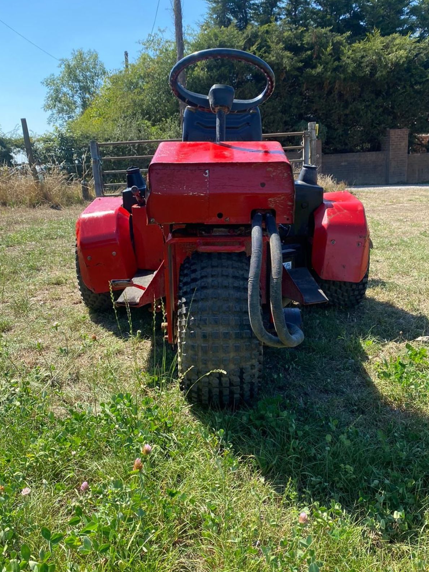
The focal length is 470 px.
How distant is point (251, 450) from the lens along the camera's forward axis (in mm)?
1921

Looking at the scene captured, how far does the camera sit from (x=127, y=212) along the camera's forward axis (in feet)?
10.9

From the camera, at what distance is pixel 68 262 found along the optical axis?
18.0 ft

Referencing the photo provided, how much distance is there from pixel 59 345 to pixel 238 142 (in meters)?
1.78

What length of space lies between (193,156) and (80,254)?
1414 mm

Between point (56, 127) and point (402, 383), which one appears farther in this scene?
point (56, 127)

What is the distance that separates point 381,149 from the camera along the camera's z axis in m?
21.4

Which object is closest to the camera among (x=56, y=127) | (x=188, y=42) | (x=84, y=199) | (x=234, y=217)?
(x=234, y=217)

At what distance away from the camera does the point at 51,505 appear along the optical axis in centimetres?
160

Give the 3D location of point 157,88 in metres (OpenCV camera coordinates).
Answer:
(-2.53, -8.67, 21.11)

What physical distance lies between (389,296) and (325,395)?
177 cm

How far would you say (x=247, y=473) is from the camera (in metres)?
1.81

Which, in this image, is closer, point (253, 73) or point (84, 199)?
point (84, 199)

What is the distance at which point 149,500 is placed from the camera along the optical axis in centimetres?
156

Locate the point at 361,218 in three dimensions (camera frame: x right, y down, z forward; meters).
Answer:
(0.99, -0.45, 3.19)

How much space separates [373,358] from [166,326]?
130 centimetres

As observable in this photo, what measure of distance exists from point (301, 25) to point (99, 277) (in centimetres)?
2209

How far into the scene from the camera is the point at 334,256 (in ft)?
10.2

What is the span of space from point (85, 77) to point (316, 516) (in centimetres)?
4979

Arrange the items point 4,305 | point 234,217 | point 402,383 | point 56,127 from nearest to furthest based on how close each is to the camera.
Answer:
point 234,217
point 402,383
point 4,305
point 56,127

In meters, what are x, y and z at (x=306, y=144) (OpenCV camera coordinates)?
(1.20, -1.84, 6.21)

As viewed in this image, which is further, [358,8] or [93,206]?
[358,8]

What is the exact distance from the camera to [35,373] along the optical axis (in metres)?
2.59
